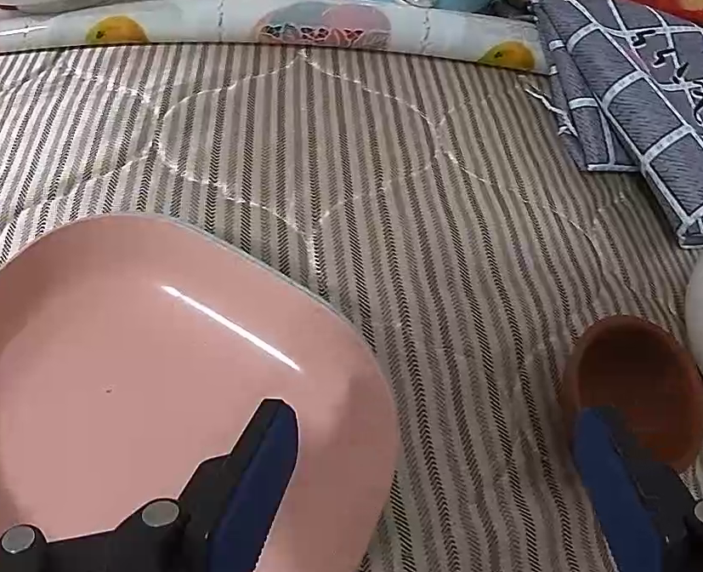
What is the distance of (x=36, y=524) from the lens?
0.432ft

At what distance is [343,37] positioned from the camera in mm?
285

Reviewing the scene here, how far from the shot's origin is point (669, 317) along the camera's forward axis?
0.787ft

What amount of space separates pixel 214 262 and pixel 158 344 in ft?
0.115

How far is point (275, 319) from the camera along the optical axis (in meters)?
0.178

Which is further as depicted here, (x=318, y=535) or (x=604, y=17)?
(x=604, y=17)

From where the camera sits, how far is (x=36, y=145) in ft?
0.739

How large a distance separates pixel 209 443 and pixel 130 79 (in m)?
0.205

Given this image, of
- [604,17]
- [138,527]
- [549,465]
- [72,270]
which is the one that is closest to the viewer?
[138,527]

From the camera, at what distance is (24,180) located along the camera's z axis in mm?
213

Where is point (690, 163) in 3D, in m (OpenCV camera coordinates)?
(0.178, -0.066, 0.230)

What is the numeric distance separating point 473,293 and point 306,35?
0.179 metres

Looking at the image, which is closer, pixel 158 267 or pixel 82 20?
pixel 158 267

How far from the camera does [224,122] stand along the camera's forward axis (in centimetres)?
25.2

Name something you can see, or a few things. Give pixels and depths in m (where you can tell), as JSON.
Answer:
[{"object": "folded checked cloth", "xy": [690, 108]}, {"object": "brown bowl", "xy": [640, 385], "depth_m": 0.200}, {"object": "pink square plate", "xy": [121, 380], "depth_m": 0.165}, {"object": "fruit-patterned mat", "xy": [172, 27], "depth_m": 0.263}]

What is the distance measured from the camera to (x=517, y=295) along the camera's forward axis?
0.229 m

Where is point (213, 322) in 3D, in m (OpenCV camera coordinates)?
(-0.049, 0.013, 0.183)

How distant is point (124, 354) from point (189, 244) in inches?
1.76
